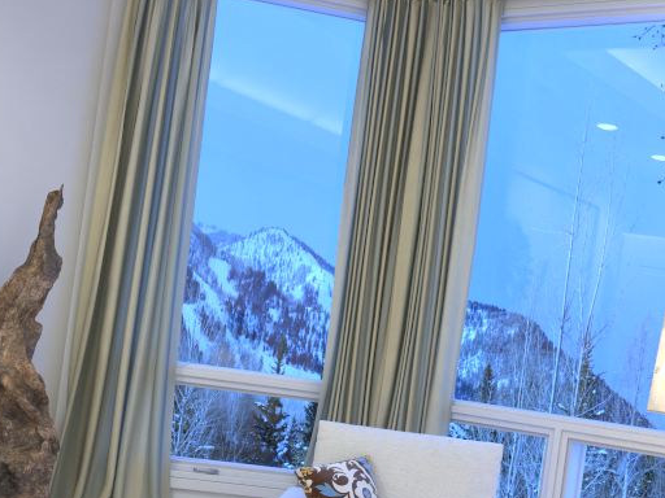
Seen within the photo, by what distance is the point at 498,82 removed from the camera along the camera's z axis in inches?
178

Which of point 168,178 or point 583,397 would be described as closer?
point 583,397

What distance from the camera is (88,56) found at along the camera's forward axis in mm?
4454

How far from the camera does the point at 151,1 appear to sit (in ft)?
14.7

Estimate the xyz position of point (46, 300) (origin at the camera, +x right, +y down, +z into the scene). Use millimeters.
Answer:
(-1053, 195, 4339)

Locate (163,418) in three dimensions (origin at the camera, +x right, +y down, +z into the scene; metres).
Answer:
(-0.64, 0.64, 4.38)

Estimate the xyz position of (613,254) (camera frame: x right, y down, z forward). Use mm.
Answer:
(1011, 19, 4096)

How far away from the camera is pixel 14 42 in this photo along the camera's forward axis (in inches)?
166

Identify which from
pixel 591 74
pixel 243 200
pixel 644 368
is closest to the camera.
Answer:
pixel 644 368

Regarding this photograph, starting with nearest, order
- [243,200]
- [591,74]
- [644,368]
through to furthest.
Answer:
[644,368] → [591,74] → [243,200]

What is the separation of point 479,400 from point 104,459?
1.44 m

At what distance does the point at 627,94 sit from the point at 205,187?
65.0 inches

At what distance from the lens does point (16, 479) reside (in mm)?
3893

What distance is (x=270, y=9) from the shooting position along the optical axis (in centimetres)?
469

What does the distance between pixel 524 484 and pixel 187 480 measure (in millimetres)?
1295

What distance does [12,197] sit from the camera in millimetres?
4215

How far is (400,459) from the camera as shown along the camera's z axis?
12.3 feet

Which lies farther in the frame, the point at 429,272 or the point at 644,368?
the point at 429,272

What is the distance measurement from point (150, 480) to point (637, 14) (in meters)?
2.47

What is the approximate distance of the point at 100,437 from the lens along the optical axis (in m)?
4.36

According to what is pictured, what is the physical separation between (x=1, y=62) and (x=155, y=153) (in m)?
0.61

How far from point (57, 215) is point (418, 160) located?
4.52 ft

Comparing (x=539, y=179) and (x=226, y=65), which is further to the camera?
(x=226, y=65)
